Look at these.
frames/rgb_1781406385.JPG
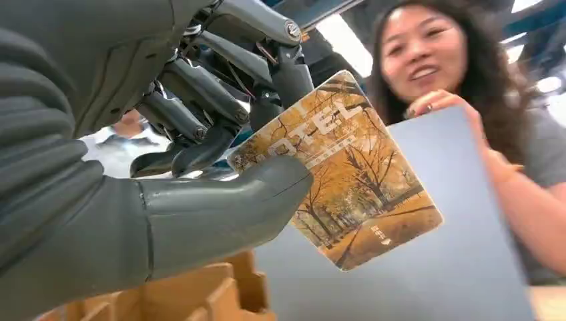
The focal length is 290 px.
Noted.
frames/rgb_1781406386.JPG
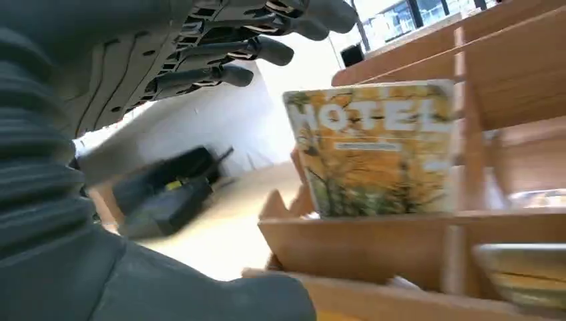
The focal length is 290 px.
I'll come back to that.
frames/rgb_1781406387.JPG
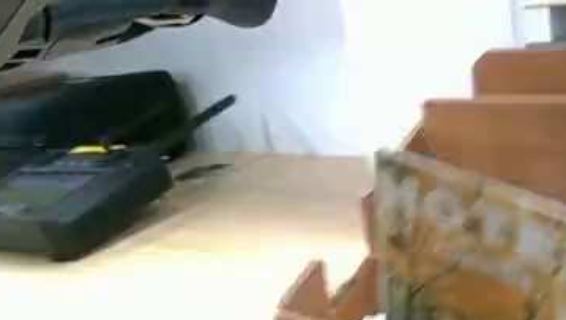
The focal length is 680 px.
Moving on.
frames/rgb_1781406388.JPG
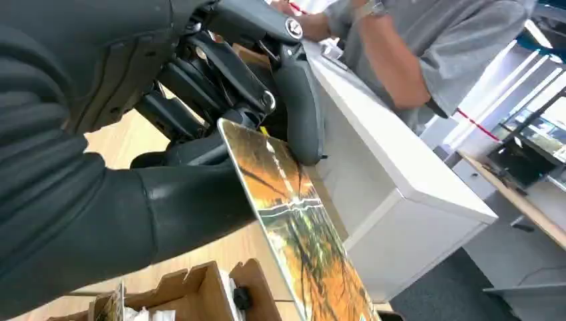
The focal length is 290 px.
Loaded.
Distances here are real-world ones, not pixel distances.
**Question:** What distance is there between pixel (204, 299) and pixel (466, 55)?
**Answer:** approx. 70.8 centimetres

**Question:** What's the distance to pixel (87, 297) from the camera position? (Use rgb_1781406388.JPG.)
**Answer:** approx. 29.6 centimetres

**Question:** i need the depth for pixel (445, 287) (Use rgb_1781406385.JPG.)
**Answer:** approx. 27.5 centimetres

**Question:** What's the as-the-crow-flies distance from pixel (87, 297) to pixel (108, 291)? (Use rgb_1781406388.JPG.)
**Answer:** approx. 1.9 centimetres

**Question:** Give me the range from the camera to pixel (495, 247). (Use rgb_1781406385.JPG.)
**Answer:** approx. 26.0 centimetres

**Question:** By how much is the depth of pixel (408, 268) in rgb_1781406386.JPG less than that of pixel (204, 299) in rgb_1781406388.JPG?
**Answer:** 22.8 centimetres

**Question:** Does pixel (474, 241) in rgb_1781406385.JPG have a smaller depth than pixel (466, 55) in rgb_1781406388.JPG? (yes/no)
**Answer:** yes

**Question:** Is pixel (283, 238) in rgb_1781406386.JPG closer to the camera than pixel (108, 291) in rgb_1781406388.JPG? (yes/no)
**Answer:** yes

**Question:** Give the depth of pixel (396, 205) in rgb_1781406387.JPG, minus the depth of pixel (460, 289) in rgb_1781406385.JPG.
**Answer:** -10.9 centimetres

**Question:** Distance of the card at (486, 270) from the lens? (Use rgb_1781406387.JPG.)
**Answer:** approx. 15.1 centimetres

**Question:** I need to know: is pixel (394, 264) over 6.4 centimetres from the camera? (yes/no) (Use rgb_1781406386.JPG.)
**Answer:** yes

